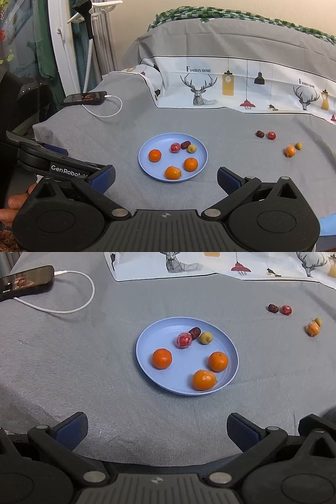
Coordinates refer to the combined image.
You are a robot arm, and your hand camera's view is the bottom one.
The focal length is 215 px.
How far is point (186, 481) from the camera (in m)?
0.059
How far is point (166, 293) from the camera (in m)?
0.566
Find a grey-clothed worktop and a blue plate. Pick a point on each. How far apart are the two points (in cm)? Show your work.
Grey-clothed worktop: pixel (50, 358), depth ≈ 25.8 cm
Blue plate: pixel (148, 349), depth ≈ 41.7 cm
Offset across the image ≈ 12.4 cm
Depth offset = 41.7 − 25.8 = 15.9 cm
Total distance = √(offset across the image² + depth offset²) = √(12.4² + 15.9²) = 20.2 cm
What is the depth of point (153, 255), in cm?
66.1
